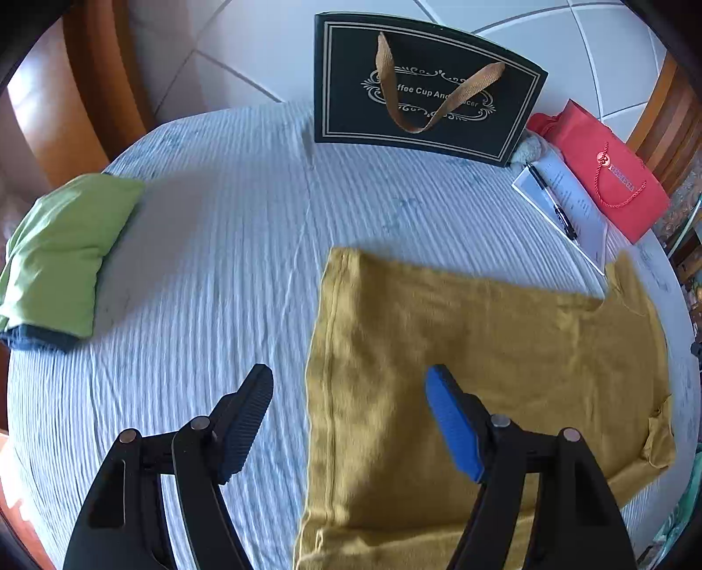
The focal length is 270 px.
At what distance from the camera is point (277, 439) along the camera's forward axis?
149 millimetres

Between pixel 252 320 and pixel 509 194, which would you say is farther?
pixel 509 194

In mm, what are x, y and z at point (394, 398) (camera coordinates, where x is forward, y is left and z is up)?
(150, -27, -59)

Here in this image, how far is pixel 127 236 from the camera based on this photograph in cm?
20.9

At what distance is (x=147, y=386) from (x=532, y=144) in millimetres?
513

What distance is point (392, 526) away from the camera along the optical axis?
4.82 inches

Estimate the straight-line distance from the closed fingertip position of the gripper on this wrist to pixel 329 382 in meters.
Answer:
0.031

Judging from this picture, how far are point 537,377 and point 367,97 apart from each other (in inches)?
12.62

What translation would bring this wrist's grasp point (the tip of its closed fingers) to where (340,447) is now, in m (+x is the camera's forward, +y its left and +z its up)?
(0.005, 0.004, -0.049)

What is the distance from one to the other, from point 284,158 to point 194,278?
16.7cm

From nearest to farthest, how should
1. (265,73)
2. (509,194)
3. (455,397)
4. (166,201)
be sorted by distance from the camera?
(455,397) < (166,201) < (509,194) < (265,73)

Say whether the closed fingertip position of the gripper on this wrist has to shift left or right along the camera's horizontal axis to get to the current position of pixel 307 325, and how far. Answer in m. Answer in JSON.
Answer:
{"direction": "left", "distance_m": 0.028}

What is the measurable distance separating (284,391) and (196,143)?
34.4 cm

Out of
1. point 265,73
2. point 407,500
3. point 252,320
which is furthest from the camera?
point 265,73

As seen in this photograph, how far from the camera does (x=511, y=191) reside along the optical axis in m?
0.277

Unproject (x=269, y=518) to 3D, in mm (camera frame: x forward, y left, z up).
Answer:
(123, 50, -139)

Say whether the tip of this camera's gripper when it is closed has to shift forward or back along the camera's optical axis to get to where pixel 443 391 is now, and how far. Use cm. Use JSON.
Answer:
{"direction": "back", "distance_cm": 3.6}

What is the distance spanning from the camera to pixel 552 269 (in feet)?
0.743

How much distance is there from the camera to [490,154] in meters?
0.295

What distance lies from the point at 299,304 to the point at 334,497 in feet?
0.429

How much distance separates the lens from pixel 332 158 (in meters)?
0.271

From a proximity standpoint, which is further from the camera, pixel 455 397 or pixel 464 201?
pixel 464 201

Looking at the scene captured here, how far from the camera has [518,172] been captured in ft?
0.944

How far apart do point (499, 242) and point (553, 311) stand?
0.087 m

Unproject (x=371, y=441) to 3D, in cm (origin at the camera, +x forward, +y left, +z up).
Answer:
(13.7, -1.3, -8.1)

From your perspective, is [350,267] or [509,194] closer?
[350,267]

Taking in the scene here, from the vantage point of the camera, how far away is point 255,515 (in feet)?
0.403
